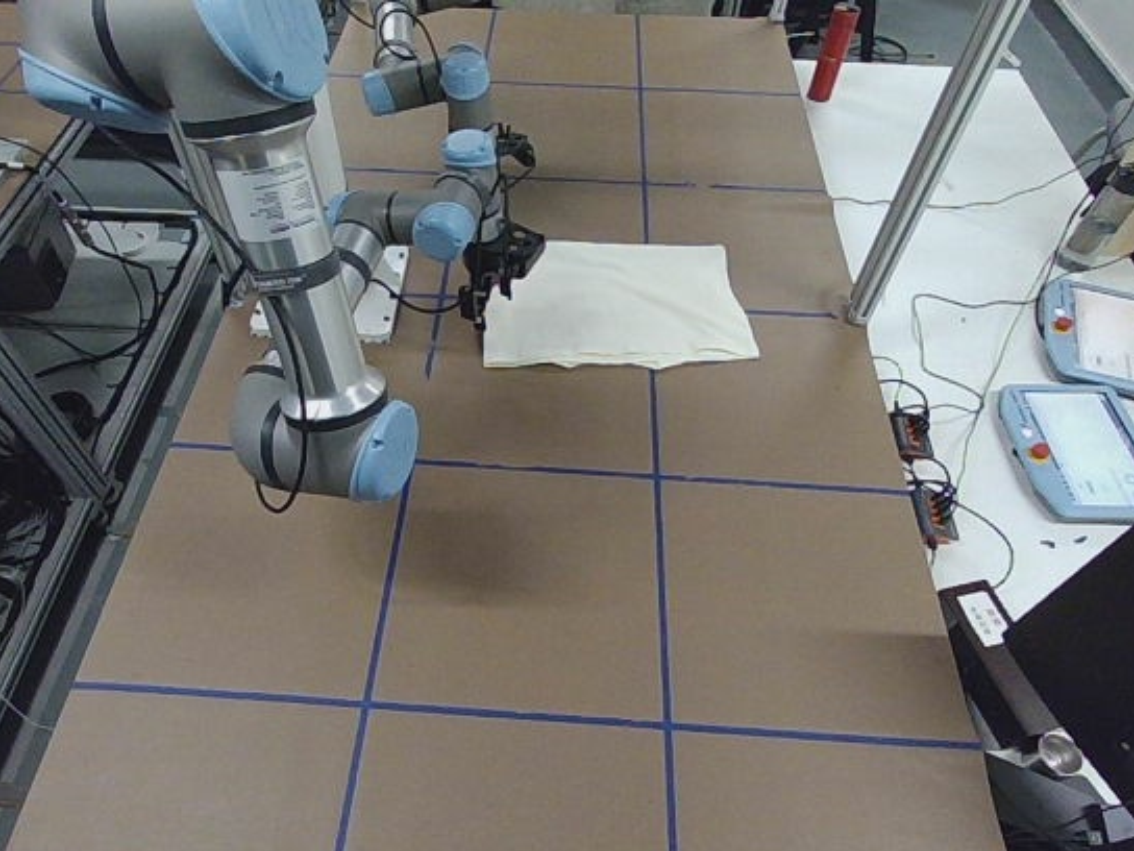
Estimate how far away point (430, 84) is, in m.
1.347
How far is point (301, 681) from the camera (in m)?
1.040
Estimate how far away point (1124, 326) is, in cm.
154.7
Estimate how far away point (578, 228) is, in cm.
160.3
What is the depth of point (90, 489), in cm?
209.3
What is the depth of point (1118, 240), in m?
1.688
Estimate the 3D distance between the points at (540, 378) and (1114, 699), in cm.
90.9
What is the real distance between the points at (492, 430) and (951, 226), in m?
1.263
